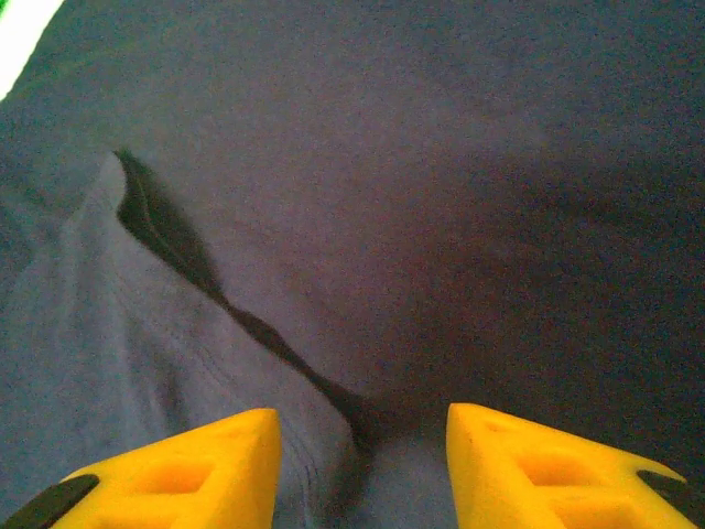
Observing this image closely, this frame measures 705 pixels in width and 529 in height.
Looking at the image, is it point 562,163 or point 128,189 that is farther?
point 128,189

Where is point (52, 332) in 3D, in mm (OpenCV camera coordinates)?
(-135, 28, 194)

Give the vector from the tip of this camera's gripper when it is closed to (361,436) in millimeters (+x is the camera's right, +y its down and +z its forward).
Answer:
(1, 17, 40)

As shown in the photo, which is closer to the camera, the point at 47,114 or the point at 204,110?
the point at 204,110

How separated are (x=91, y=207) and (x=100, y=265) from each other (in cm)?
3.0

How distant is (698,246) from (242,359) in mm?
140

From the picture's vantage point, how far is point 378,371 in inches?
5.31

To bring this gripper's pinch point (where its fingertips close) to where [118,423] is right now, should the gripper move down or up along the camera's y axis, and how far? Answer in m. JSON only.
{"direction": "down", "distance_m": 0.026}

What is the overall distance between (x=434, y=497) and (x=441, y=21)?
153 millimetres

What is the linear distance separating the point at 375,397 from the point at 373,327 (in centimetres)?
2.1

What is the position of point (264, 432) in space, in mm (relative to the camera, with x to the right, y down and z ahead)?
(-16, 31, 81)

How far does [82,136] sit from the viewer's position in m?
0.212

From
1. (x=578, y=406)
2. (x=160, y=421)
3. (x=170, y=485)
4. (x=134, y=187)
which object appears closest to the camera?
(x=170, y=485)

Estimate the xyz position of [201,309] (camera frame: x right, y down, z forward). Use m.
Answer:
(-0.057, 0.015, 0.165)

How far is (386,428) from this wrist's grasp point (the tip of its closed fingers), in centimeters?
4.1

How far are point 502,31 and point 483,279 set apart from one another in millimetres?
82

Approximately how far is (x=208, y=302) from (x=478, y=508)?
0.401 ft

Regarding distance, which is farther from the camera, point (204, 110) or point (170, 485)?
point (204, 110)

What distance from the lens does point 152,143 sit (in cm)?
19.2

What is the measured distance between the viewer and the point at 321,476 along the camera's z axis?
0.443 feet

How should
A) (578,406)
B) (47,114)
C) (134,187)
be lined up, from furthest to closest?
(47,114), (134,187), (578,406)

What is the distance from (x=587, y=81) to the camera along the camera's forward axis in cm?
12.8

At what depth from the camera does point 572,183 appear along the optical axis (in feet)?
0.407

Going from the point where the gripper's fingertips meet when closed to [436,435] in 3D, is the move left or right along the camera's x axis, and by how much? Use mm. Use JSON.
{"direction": "right", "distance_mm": 22}

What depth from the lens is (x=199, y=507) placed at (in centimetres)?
5.6

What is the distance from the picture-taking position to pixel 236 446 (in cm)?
7.2

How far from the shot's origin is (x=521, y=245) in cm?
12.6
